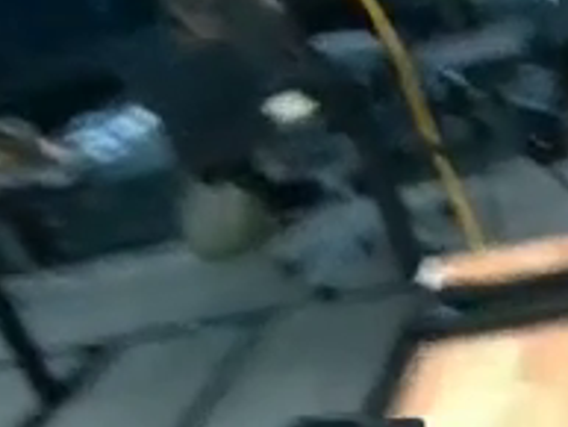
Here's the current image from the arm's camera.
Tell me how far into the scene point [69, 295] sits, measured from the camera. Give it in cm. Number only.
359.9
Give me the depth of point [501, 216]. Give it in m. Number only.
2.383
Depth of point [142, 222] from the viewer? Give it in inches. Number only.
148.4
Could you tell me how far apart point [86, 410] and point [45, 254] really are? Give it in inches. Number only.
53.5
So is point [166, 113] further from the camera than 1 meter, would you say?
yes
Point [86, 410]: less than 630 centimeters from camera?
yes
